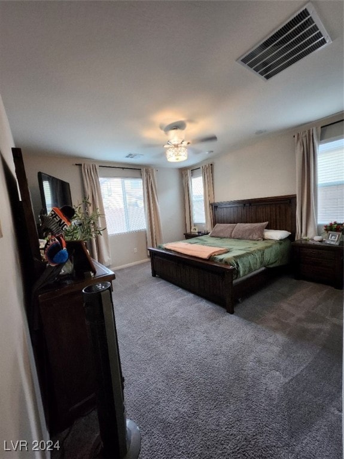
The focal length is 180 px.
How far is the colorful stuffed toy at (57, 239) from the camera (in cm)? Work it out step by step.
Edge pixels: (55, 207), (62, 264)
True size ≈ 36.5 cm
Size in the image = √((62 − 55)² + (264 − 207)²) = 57 px
Distance = focal length × true size / size in the image = 180 × 36.5 / 57 = 115.3 cm
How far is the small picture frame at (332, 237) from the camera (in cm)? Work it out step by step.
Edge pixels: (325, 239), (342, 239)
True size ≈ 24.5 cm
Size in the image = 342 − 325 = 17 px
Distance = focal length × true size / size in the image = 180 × 24.5 / 17 = 259.4 cm
